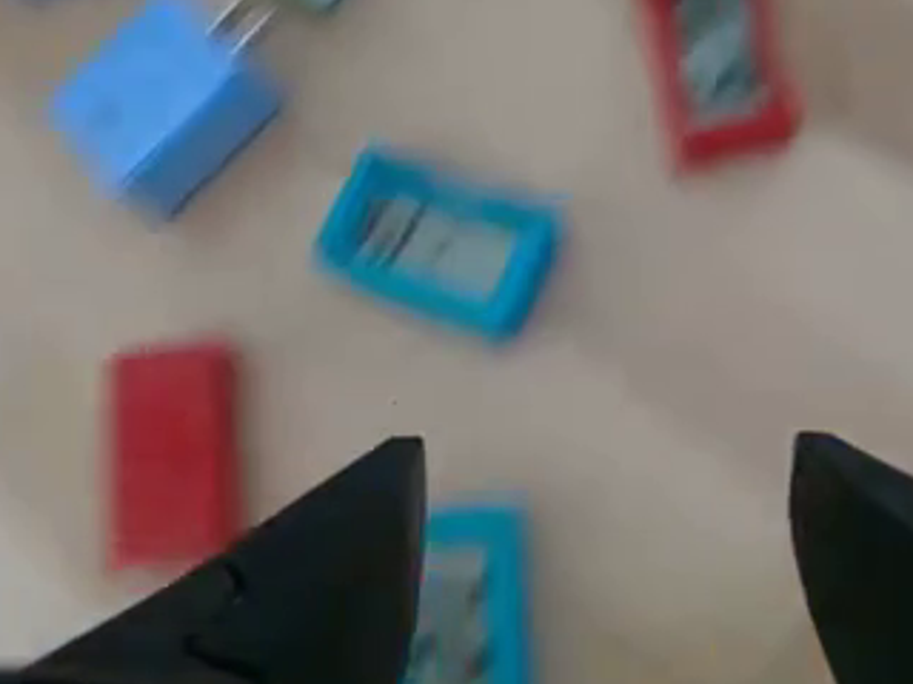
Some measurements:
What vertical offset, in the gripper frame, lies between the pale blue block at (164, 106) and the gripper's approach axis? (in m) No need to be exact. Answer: 0.02 up
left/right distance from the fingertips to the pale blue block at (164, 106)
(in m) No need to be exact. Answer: 0.12 left
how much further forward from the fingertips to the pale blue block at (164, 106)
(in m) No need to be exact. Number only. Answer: 0.18
